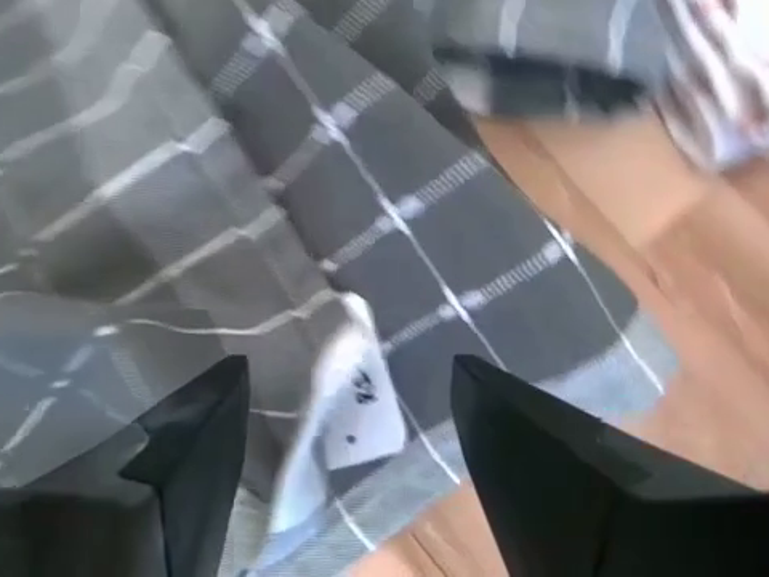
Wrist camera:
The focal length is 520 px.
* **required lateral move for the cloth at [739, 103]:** right
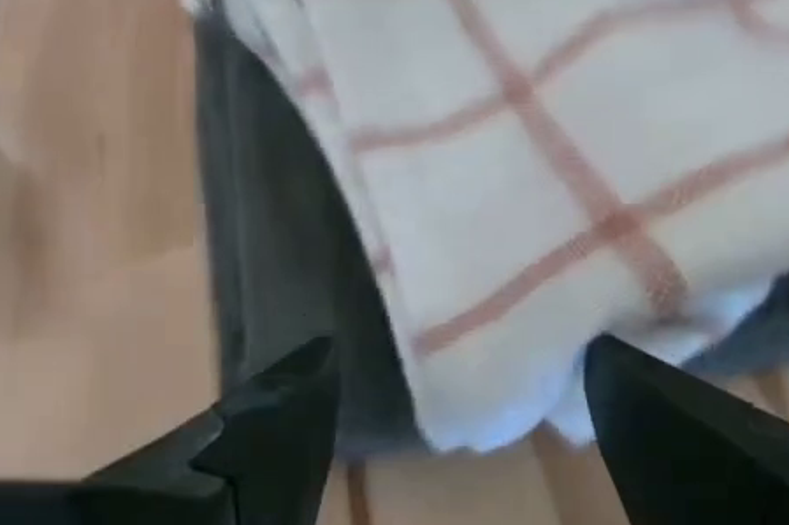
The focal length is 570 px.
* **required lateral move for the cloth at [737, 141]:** right
